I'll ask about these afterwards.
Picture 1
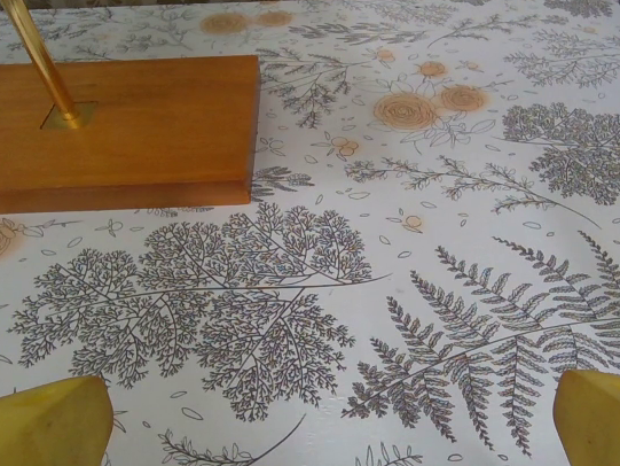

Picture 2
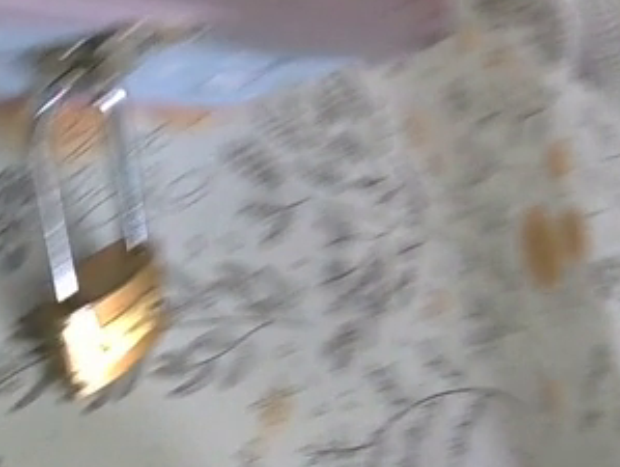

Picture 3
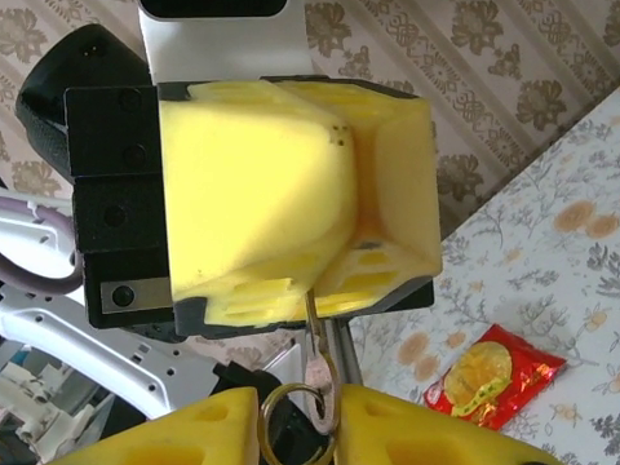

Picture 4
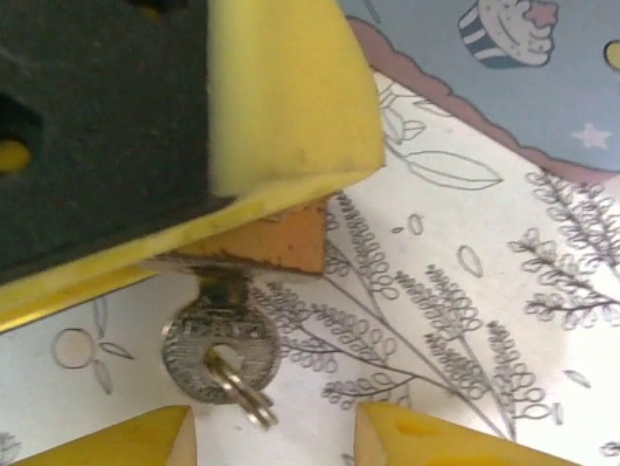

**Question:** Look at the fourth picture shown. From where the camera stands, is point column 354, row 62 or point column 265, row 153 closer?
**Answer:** Point column 265, row 153.

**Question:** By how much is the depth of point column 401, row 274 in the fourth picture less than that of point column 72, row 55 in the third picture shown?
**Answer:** 8.5 cm.

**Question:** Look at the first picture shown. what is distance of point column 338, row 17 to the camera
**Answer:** 36.9 cm.

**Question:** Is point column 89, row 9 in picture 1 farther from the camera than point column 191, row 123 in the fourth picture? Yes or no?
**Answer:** Yes.

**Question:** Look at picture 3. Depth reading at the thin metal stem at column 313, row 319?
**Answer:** 9.6 cm.

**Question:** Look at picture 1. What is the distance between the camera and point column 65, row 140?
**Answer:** 24.5 cm.

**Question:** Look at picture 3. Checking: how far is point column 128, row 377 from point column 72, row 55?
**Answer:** 27.5 cm.

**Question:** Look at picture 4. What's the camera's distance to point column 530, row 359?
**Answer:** 10.6 cm.

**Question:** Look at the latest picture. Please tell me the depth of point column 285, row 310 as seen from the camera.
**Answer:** 10.7 cm.

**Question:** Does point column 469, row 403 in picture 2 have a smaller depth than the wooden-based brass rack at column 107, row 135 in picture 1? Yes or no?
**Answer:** No.

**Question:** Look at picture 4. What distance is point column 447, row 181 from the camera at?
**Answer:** 11.8 cm.

